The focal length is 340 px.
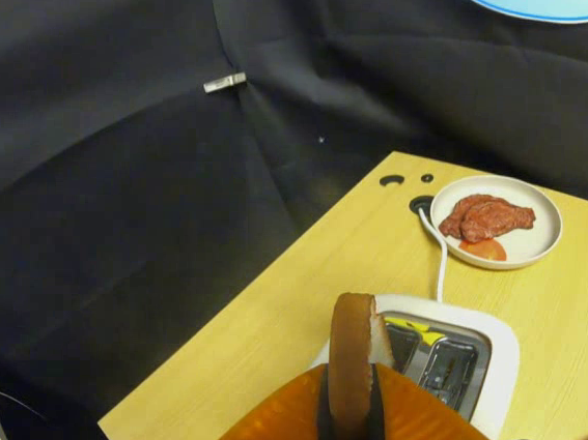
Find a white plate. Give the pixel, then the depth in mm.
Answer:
[534,241], 414 mm

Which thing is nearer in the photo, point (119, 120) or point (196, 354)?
point (196, 354)

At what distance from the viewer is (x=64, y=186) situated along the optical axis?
1.937ft

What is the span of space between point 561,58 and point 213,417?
777 millimetres

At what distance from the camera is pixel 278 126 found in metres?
0.860

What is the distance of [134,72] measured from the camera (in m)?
0.613

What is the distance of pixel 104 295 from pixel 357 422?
789 mm

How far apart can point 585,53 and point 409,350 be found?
565mm

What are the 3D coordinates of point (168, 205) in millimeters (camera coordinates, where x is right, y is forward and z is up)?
(-300, 772, 41)

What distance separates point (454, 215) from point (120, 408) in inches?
23.92

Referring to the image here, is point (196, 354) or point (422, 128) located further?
point (422, 128)

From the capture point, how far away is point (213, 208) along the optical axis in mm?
857

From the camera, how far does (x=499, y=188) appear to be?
508 mm

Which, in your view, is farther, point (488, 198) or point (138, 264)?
point (138, 264)

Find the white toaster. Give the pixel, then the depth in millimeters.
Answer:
(484, 364), 160 millimeters

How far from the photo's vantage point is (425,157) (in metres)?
0.711

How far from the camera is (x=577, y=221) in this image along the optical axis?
0.427 metres

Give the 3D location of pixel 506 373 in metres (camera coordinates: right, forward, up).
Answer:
(0.119, 0.150, -0.103)

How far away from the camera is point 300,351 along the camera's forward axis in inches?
15.46
